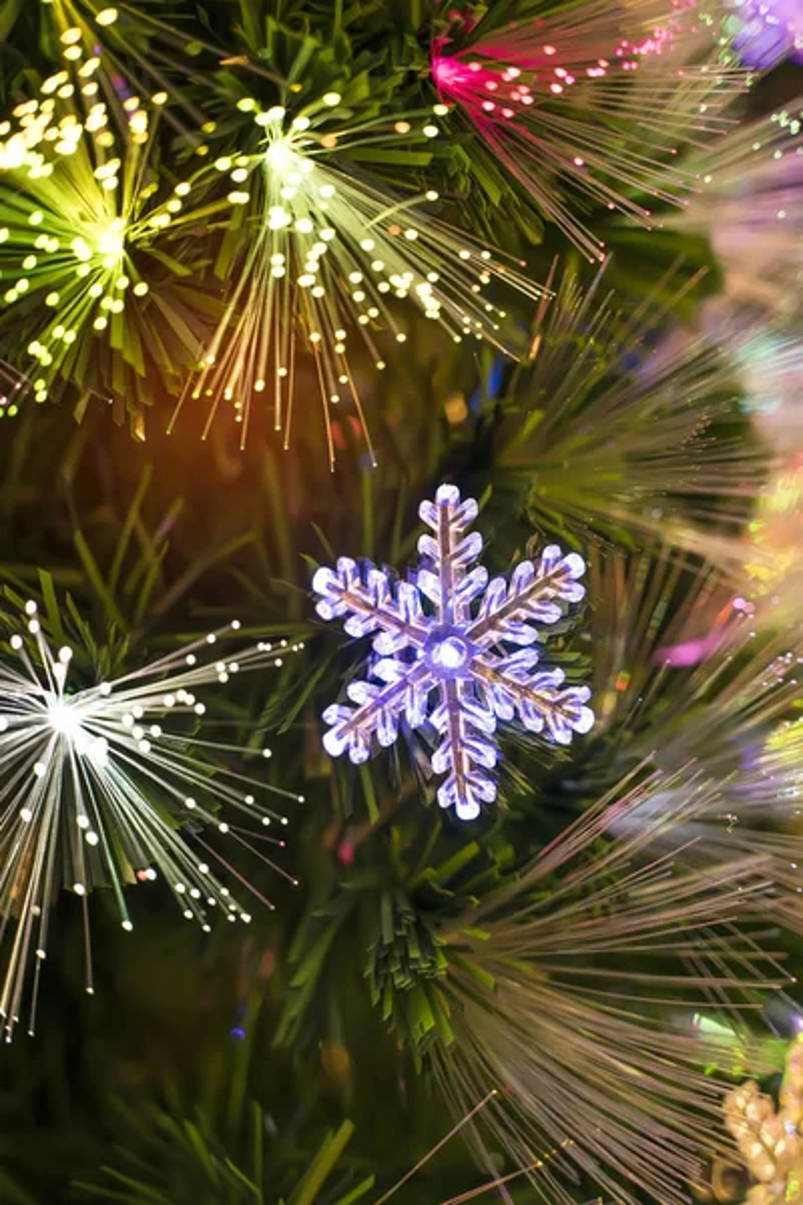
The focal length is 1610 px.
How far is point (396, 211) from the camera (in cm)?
34.9
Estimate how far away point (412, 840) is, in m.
0.38
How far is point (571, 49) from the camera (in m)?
0.37
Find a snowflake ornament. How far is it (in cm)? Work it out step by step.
Position in the image: (454, 651)
Edge pixels: (438, 491), (470, 816)
Span in pixels = √((470 - 438)² + (816 - 491)²) = 327 px
True span ≈ 7.3 cm
Distance = focal length × true span / span in pixels = 1610 × 7.3 / 327 = 35.9 cm
